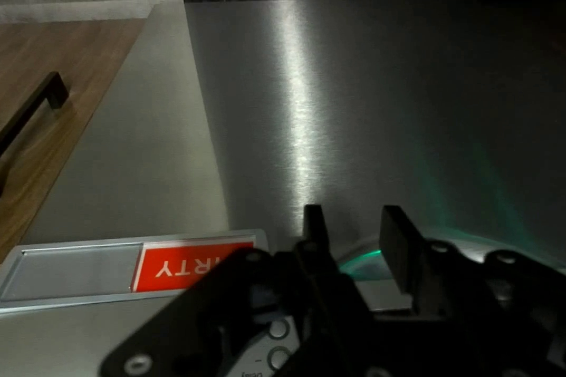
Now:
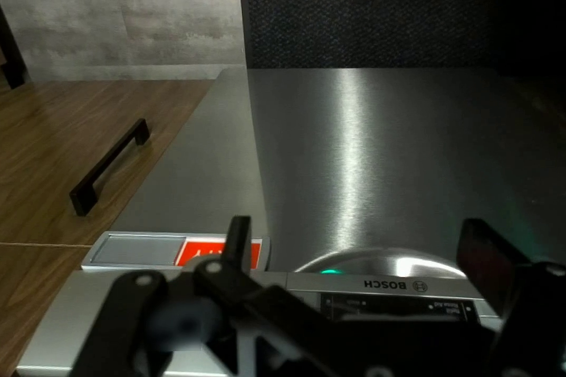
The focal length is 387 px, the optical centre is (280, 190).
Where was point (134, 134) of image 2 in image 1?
[45, 94]
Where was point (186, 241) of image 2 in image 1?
[145, 249]
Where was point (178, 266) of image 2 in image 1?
[140, 292]
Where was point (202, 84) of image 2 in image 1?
[130, 24]
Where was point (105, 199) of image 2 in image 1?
[14, 189]
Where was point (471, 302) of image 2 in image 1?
hidden
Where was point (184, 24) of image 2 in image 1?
out of view
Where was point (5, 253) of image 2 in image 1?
out of view
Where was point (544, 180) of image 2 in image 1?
out of view
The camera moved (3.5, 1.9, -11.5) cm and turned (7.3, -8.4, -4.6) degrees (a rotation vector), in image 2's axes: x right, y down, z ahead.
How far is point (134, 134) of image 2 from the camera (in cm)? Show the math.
Match in image 1: (45, 94)
Lens distortion: small
With the camera's turn undone = (45, 94) rotated by (-7.3, 8.4, 4.6) degrees = (127, 135)
Disparity in x = 127 - 134 = -7 px, too small to triangulate
Depth ~ 61.4 cm
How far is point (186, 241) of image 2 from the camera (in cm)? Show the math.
Match in image 1: (145, 249)
Lens distortion: small
With the camera's turn undone = (145, 249) rotated by (-7.3, 8.4, 4.6) degrees = (197, 289)
Disparity in y = 289 - 241 = 48 px
Pixels from centre = 289 - 190 = 99 px
Depth = (focal length * move down - pixels from centre * move ahead) / disparity = (387 * 1.9 - 99 * (-11.5)) / 48 = (735.3 - (-1138.5)) / 48 = 1873.8 / 48 = 39.0 cm
